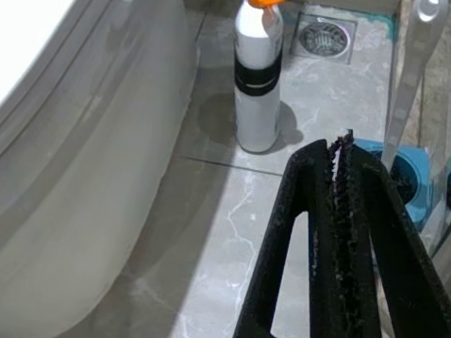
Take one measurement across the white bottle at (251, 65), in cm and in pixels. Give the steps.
Actual span ≈ 5.1 cm
Endpoints: (235, 65), (280, 67)
Span in the image = √((280 − 235)² + (67 − 65)²) = 45 px
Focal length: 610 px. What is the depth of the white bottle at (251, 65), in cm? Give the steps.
Depth = focal length × actual span / span in the image = 610 × 5.1 / 45 = 69.1 cm
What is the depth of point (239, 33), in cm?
64.0
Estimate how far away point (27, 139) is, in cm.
38.1
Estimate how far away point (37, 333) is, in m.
0.64
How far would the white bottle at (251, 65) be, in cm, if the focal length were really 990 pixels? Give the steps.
Depth = focal length × actual span / span in the image = 990 × 5.1 / 45 = 112.2 cm
